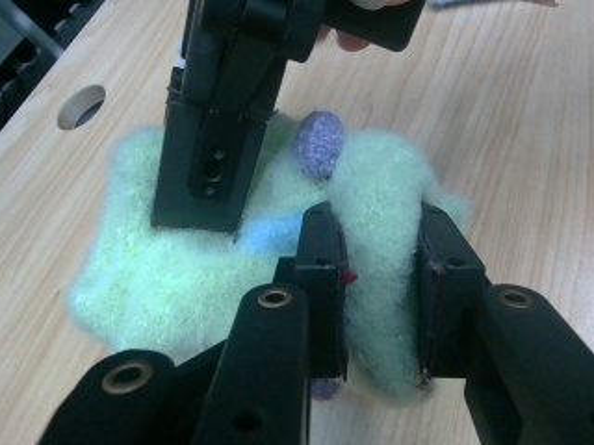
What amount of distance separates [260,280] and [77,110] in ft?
1.122

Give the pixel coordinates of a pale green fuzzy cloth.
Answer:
(173, 269)

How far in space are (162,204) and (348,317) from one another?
2.22 inches

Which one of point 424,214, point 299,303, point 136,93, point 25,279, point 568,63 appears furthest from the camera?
point 136,93

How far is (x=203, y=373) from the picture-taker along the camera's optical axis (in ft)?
0.215

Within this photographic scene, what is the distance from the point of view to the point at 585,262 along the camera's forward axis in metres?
0.155

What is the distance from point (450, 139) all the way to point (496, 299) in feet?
0.510

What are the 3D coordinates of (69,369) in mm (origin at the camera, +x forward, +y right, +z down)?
(233, -125, 82)

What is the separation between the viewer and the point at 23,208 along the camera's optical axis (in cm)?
32.3

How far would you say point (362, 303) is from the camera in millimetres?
87

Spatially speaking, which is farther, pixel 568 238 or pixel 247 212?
pixel 568 238

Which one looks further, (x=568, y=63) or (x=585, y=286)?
(x=568, y=63)

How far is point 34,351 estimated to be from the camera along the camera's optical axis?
0.818ft

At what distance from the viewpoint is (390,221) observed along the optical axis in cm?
8.6

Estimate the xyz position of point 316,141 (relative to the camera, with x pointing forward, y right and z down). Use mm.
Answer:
(97, 5, -19)

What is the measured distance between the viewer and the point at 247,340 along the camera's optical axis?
6.1 cm

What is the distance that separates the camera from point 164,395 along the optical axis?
0.182ft
